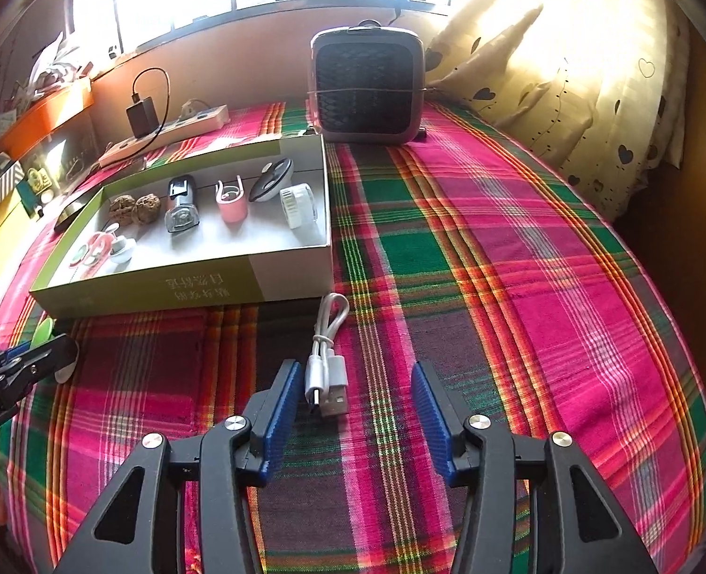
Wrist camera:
Prompt: Which is the far one, the point at (388, 105) or the point at (399, 436)?
Response: Of the point at (388, 105) and the point at (399, 436), the one farther from the camera is the point at (388, 105).

Prompt: The point at (162, 433) is how far from the camera? Answer in m.
Response: The distance from the camera to the point at (162, 433) is 0.103 m.

Prompt: How much farther from the camera is the small heater at (367, 85) than the point at (449, 404)? Answer in m. Write 'N/A' for anything that's not in the picture.
Response: Compared with the point at (449, 404), the small heater at (367, 85) is farther from the lens by 0.147 m.

